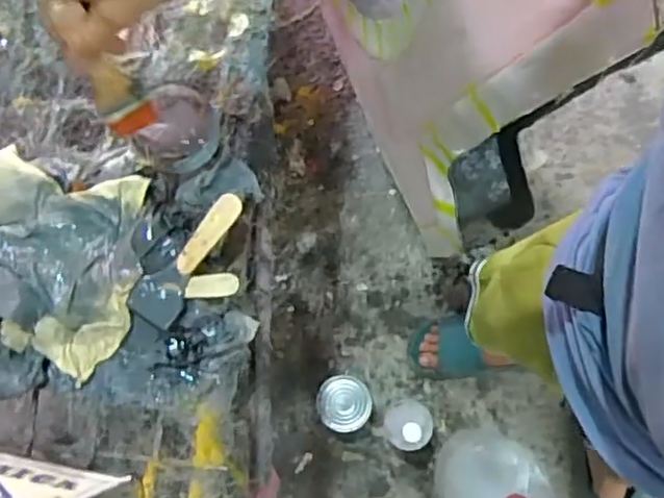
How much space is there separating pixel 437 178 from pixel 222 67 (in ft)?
1.726

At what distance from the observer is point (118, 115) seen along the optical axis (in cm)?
51.1

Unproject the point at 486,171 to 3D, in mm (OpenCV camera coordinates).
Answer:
(256, -128, 1098)

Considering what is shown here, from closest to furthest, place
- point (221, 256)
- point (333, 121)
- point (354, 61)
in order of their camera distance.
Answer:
1. point (221, 256)
2. point (354, 61)
3. point (333, 121)

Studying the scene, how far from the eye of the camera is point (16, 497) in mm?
479

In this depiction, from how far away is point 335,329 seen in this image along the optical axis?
4.220ft

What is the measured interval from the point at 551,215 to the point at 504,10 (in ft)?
2.354

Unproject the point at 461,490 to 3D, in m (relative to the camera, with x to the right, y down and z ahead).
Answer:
(0.202, 0.376, 1.033)

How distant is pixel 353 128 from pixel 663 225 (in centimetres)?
109.2

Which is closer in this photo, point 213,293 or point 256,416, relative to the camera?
point 213,293

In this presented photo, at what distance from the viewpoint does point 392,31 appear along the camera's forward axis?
1014 mm

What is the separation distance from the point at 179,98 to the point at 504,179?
0.662 m

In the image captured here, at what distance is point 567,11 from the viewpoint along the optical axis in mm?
568

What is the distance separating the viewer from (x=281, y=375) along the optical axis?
1.282 m

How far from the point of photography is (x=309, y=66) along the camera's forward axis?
4.503 feet

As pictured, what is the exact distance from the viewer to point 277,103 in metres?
1.366

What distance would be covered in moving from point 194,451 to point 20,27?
437 millimetres

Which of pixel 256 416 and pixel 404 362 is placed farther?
pixel 404 362

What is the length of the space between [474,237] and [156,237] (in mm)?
875

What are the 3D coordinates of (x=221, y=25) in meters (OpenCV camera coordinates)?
(-0.108, -0.218, 0.647)

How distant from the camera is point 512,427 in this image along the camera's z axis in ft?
4.113

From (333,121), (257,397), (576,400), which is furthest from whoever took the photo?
(333,121)
